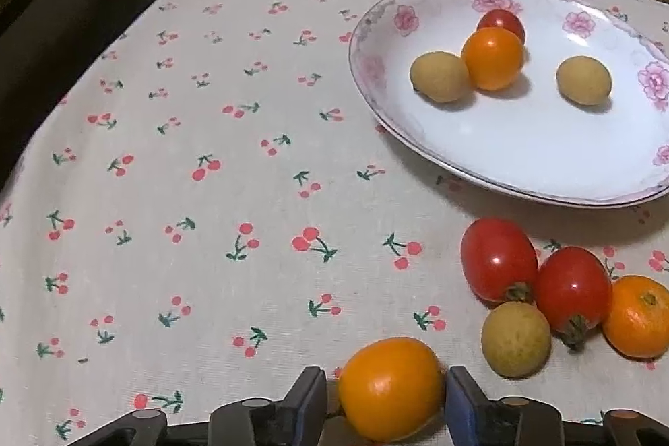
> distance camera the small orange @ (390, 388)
~13.9 cm
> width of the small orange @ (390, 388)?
~3.2 cm
